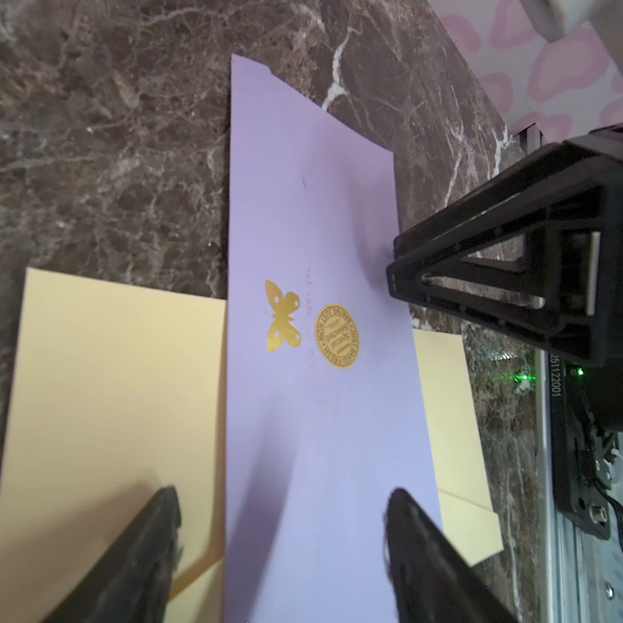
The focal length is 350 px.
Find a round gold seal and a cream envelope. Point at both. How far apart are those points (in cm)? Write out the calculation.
Round gold seal: pixel (337, 336), depth ≈ 15.1 cm
Cream envelope: pixel (116, 418), depth ≈ 9.5 cm
Offset across the image ≈ 7.2 cm
Depth offset = 15.1 − 9.5 = 5.6 cm
Total distance = √(offset across the image² + depth offset²) = √(7.2² + 5.6²) = 9.1 cm
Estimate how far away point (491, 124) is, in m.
0.341
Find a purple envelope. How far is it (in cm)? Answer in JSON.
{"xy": [327, 439], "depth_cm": 13.4}
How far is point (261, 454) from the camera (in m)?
0.116
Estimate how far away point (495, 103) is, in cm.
43.8
